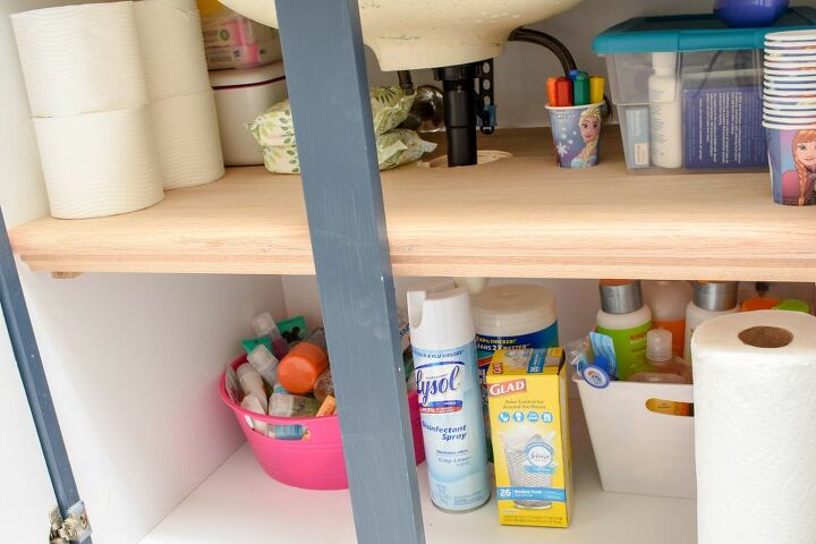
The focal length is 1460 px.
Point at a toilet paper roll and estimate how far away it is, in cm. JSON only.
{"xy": [99, 163], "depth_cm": 145.5}
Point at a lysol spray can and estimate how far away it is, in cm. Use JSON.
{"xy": [449, 398], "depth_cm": 155.7}
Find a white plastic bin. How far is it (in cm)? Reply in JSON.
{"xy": [640, 439], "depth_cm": 156.1}
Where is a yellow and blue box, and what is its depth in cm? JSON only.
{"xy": [530, 436], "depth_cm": 153.7}
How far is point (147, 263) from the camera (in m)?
1.41
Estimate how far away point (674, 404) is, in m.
1.53
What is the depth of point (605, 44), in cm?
141.0
